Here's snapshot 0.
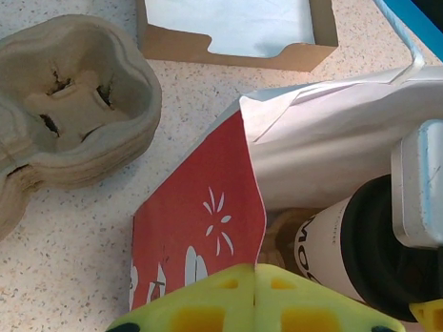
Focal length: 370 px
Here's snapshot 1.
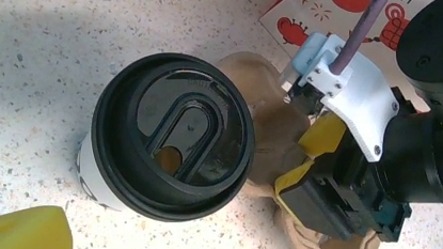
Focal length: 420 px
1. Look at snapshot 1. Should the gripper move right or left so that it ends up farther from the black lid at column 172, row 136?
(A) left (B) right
(B)
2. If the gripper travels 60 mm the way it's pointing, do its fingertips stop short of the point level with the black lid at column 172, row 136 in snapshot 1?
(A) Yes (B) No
(A)
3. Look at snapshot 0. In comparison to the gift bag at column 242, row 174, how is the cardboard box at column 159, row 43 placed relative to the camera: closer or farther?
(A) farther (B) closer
(A)
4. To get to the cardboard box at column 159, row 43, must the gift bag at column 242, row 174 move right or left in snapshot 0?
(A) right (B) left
(B)
